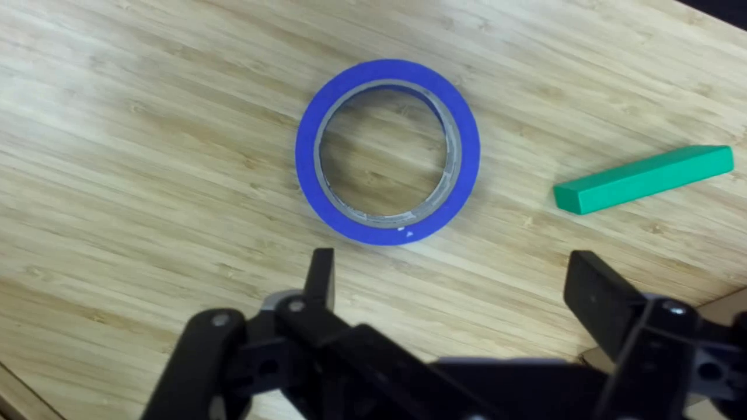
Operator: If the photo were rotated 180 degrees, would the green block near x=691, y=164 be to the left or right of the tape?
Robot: left
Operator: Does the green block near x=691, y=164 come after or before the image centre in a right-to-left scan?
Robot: before
